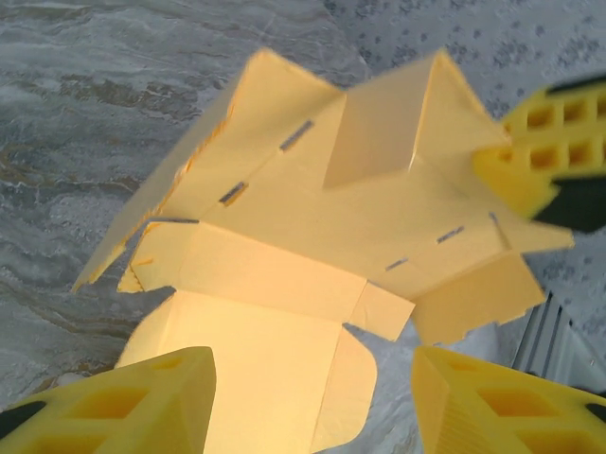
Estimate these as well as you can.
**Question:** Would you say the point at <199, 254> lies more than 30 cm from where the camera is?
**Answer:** No

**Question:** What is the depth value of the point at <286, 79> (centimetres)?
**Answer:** Around 11.9 cm

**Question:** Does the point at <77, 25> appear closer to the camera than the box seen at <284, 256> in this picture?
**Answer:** No

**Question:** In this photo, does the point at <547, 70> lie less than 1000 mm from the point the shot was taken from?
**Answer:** Yes

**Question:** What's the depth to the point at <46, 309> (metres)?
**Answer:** Around 0.232 m

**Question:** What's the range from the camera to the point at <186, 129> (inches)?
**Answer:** Around 14.0 in

